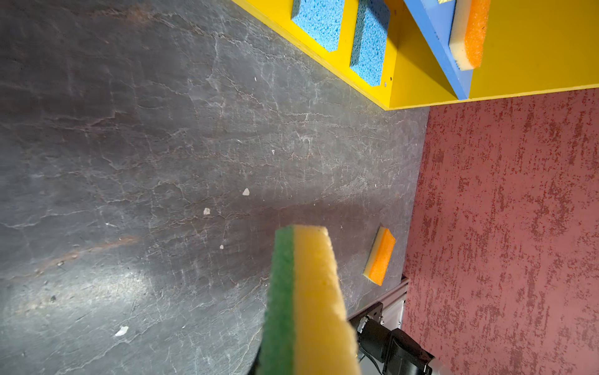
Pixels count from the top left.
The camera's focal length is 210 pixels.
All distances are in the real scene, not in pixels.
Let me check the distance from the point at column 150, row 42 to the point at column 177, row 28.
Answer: 2.7 centimeters.
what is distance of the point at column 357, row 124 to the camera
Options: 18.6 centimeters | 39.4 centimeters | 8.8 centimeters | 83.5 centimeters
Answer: 39.4 centimeters
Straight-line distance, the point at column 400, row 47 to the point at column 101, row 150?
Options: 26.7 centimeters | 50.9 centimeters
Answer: 50.9 centimeters
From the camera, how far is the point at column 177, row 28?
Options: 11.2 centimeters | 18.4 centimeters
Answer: 18.4 centimeters
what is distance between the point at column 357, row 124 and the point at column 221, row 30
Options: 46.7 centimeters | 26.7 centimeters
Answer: 26.7 centimeters
